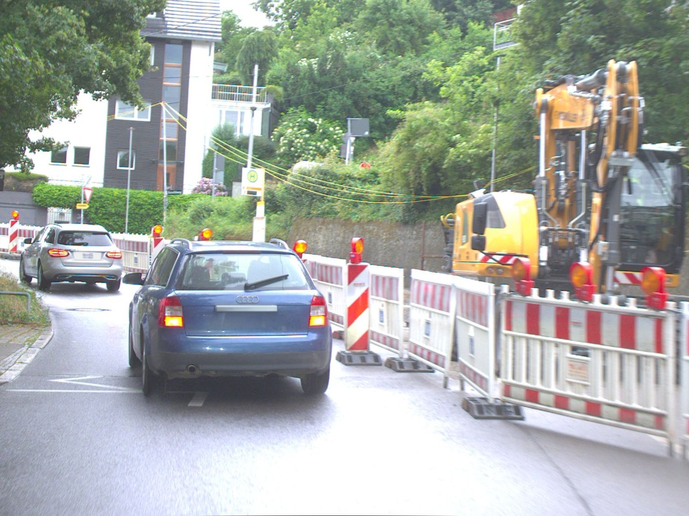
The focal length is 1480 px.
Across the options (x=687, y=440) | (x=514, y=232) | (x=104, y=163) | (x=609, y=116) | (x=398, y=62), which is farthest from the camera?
(x=398, y=62)

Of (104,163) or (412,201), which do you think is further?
(104,163)

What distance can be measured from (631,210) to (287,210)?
35123 mm

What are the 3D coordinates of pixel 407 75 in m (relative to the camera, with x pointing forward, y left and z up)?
(76.05, -3.25, 9.35)

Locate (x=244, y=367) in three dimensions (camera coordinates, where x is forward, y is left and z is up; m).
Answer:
(12.37, 0.84, -0.91)

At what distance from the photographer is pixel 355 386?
1464 centimetres

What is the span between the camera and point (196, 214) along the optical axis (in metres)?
57.8

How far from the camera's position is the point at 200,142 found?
73.3m

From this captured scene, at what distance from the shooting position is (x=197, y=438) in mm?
11102

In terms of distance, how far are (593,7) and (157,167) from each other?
140 feet

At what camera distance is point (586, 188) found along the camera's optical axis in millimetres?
20249

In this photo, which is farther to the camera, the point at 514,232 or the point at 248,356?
the point at 514,232

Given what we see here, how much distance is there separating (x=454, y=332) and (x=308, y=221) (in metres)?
34.0

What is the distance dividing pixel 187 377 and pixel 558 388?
3.14 m

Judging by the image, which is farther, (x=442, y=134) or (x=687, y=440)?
(x=442, y=134)

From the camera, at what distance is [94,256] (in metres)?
31.5

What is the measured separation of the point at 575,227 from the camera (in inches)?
792

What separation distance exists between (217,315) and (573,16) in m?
20.7

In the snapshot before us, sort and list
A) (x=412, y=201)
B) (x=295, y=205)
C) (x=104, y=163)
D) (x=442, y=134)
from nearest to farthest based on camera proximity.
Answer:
(x=442, y=134) → (x=412, y=201) → (x=295, y=205) → (x=104, y=163)

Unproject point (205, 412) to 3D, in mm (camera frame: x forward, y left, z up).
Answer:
(12562, 1182, -1311)

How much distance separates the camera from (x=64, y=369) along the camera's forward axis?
15710 millimetres

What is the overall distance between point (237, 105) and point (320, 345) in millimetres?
64274

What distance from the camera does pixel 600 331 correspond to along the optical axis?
37.1 feet
